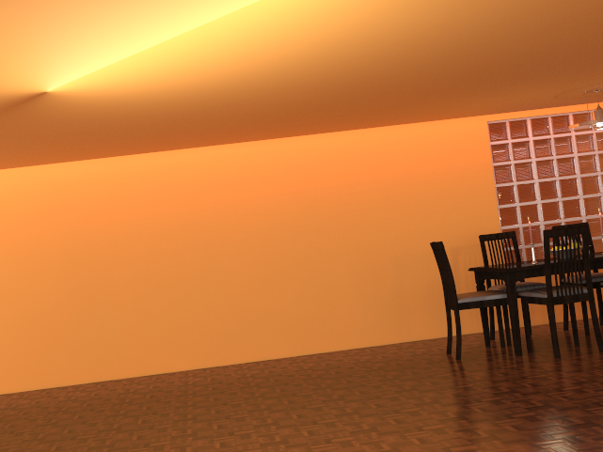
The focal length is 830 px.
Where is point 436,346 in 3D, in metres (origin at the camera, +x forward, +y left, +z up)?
(6.42, -1.02, -0.92)

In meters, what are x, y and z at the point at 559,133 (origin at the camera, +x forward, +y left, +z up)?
(7.09, -2.13, 0.76)

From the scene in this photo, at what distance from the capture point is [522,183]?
7.04m

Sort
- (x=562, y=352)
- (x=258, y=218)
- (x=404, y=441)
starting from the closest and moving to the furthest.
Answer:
(x=404, y=441) → (x=562, y=352) → (x=258, y=218)

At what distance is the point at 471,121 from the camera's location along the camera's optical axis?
22.9 ft

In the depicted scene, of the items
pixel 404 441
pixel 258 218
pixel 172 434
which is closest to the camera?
pixel 404 441

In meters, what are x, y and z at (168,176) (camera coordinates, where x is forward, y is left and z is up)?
(6.65, 1.07, 0.40)

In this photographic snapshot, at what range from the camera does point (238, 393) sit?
528 centimetres

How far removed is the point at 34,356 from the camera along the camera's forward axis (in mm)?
6461

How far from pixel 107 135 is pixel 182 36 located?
2220mm

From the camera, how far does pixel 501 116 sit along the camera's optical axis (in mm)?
7024

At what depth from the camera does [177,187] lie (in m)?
6.66

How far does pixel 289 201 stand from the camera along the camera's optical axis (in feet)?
22.2

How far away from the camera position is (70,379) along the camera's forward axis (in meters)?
6.49

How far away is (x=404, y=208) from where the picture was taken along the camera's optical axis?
6888 mm

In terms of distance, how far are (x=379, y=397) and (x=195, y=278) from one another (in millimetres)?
2444

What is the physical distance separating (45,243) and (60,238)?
126 mm

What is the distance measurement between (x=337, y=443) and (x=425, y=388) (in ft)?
3.90

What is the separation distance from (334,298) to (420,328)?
75cm

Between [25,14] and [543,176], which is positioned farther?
[543,176]

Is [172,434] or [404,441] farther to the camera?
[172,434]

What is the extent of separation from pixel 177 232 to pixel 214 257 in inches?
14.2

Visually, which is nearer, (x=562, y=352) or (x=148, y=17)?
(x=148, y=17)
